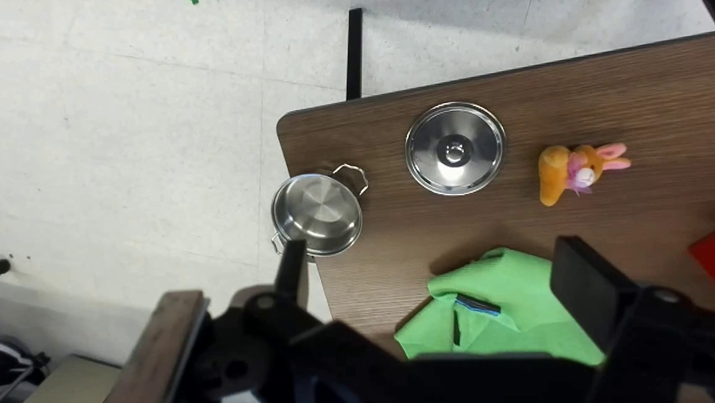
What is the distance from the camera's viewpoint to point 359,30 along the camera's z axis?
106.8 centimetres

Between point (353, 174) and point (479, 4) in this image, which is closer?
point (353, 174)

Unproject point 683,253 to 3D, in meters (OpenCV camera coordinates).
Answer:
(0.327, 0.053, 0.456)

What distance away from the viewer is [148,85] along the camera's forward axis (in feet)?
4.110

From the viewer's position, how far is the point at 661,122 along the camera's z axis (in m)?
0.412

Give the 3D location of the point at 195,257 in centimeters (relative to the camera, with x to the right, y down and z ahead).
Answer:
(-54.1, 18.8, 150.9)

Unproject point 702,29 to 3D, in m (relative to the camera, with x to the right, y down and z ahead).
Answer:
(0.733, -0.365, 0.967)

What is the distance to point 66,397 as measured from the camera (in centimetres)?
170.1

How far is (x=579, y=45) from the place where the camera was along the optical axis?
1.022 metres

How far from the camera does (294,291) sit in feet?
0.402

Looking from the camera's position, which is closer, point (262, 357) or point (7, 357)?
point (262, 357)

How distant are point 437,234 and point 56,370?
76.04 inches

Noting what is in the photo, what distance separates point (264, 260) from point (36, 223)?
815mm

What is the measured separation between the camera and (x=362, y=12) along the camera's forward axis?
1.071 metres

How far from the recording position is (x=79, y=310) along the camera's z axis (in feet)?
5.623

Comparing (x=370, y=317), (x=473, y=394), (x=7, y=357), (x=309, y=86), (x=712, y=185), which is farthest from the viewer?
(x=7, y=357)

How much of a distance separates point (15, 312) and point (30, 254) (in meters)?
0.341

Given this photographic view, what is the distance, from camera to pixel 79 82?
1.286 meters

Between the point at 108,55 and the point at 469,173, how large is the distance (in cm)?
116.9

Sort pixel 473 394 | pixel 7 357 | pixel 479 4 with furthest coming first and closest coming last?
pixel 7 357, pixel 479 4, pixel 473 394

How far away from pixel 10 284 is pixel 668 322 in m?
2.147

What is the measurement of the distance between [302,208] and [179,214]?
3.496ft

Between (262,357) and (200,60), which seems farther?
(200,60)
